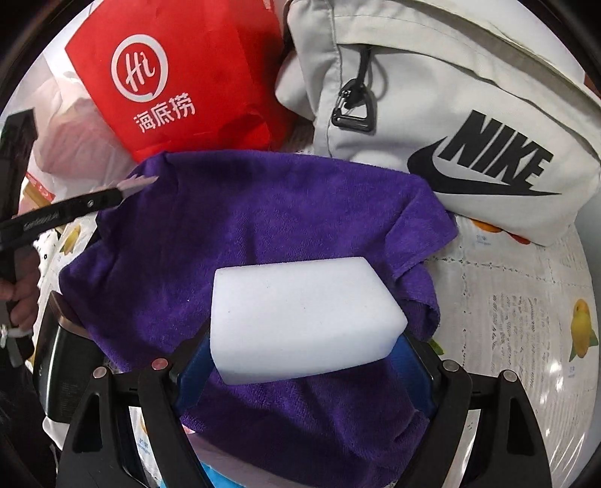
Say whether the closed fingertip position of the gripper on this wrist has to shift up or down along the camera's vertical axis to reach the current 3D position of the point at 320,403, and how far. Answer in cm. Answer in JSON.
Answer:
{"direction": "down", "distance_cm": 4.9}

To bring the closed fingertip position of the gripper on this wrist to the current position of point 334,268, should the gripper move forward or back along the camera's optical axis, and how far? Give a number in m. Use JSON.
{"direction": "back", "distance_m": 0.018}

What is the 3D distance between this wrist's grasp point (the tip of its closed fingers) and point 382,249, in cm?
6.9

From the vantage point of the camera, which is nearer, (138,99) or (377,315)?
(377,315)

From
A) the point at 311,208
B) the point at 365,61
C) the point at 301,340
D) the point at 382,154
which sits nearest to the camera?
the point at 301,340

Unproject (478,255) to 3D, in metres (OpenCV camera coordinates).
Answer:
(0.142, 0.000, 0.152)

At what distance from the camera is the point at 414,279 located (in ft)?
0.387

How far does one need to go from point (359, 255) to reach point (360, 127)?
0.090m

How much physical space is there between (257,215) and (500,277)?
0.214 m

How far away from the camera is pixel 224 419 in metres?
0.112

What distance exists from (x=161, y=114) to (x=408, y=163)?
0.249 meters

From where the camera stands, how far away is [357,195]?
0.551ft

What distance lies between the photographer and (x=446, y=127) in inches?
4.30

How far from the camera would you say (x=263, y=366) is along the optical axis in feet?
0.252

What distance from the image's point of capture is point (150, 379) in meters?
0.055

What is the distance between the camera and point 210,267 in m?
0.176

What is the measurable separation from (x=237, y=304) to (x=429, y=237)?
0.117 m

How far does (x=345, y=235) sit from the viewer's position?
0.542 feet

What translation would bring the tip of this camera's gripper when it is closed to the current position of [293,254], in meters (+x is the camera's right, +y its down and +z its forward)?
(-0.010, -0.037, 0.040)

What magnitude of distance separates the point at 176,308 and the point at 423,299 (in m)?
0.174

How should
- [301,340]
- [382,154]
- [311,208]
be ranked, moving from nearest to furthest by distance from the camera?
1. [301,340]
2. [382,154]
3. [311,208]

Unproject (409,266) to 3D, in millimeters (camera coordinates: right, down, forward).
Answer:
(59, 6, 123)

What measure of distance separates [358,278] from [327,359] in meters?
0.041

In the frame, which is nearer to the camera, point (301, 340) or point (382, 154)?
point (301, 340)

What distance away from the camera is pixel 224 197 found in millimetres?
213

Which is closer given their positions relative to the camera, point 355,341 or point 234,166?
point 355,341

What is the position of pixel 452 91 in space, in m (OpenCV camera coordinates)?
(0.089, -0.100, 0.092)
